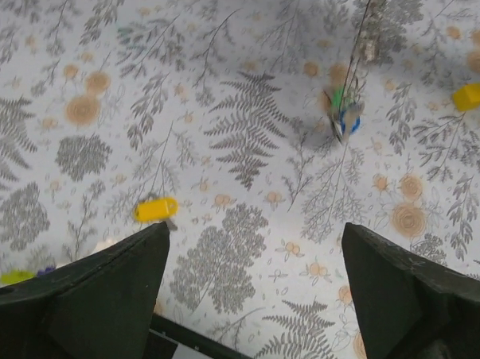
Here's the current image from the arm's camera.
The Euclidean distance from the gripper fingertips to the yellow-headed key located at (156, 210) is 25.6 centimeters.
